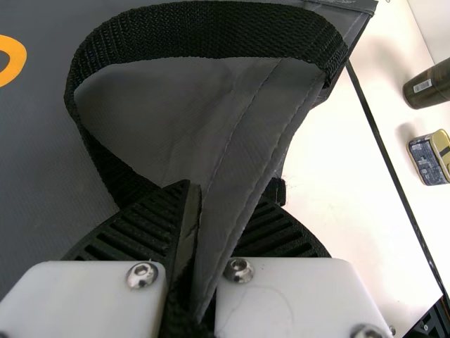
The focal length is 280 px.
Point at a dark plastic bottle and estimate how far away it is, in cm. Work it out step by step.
Location: (429, 89)
Edges: (425, 71), (435, 104)
Size in the image = sqrt((435 - 425)^2 + (104 - 71)^2) = 34 px
Actual size ≈ 6.4 cm
Distance = focal length * actual size / size in the image = 280 * 6.4 / 34 = 52.7 cm
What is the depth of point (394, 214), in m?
0.450
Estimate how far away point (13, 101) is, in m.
0.204
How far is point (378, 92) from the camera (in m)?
0.510
